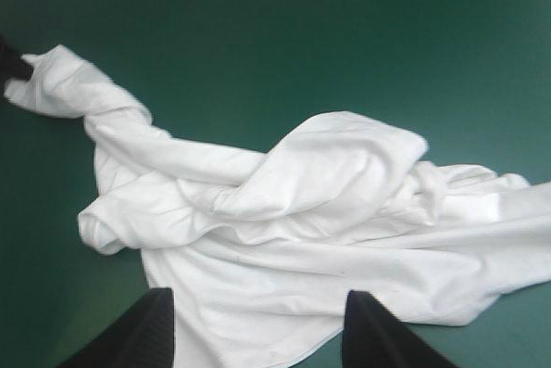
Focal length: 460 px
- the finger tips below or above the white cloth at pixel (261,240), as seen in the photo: Below.
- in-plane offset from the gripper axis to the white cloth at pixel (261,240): Right: 1 cm and down: 12 cm.
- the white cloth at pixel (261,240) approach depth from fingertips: 29 cm.
